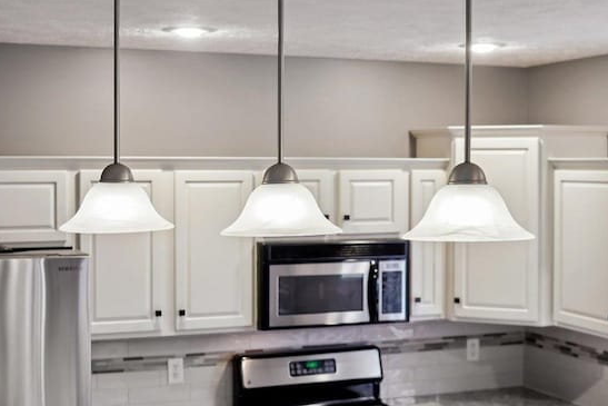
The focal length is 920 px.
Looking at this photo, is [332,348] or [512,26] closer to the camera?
[512,26]

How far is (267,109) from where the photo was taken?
15.2ft

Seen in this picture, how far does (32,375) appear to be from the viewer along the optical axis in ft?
10.5

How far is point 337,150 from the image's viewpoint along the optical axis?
4.78 meters

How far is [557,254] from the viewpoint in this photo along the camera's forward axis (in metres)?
4.36

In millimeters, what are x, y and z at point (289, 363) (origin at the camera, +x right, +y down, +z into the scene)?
(-72, 799, 4586)

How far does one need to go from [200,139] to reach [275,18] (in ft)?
3.95

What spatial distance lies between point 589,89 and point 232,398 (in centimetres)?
238

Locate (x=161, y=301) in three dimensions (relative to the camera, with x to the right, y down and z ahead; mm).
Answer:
(-644, 448, 4154)

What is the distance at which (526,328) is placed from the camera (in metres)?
5.15

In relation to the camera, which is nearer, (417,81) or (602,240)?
(602,240)

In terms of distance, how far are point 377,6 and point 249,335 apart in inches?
79.1

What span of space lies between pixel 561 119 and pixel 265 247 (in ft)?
5.90

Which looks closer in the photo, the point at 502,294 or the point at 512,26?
the point at 512,26

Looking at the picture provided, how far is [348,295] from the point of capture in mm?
4430

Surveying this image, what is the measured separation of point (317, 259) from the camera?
4357 millimetres

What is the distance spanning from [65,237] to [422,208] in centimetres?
173

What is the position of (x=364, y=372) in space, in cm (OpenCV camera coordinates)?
(31, 87, 473)

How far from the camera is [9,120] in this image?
422 cm

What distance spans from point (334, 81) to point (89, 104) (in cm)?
126

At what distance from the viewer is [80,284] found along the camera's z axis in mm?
3285
